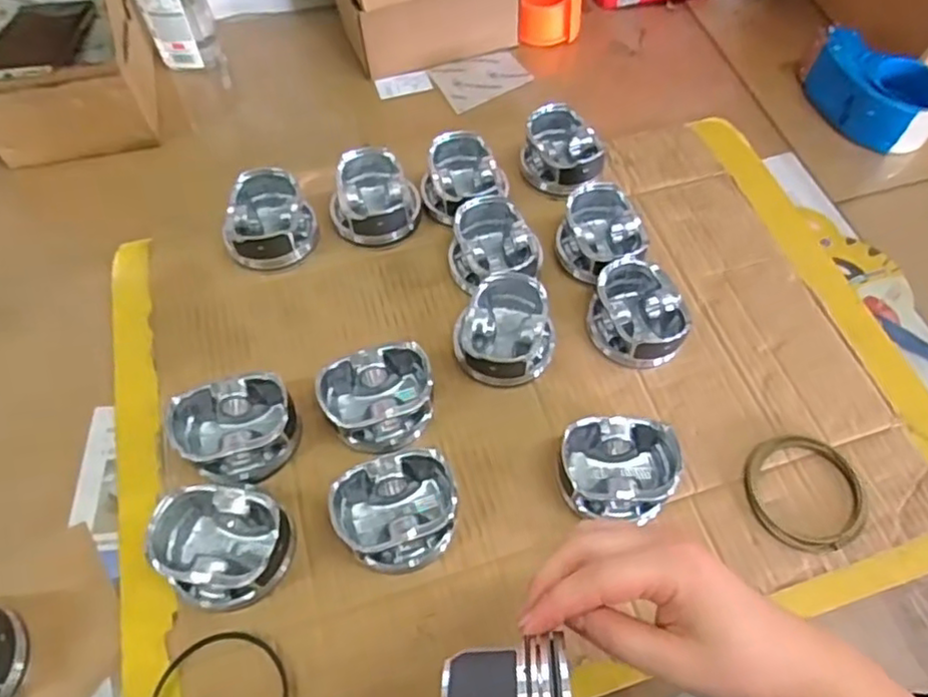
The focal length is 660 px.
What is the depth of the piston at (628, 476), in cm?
49.5
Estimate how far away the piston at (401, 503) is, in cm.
47.3
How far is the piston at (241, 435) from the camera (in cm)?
50.5
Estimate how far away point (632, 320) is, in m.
0.544
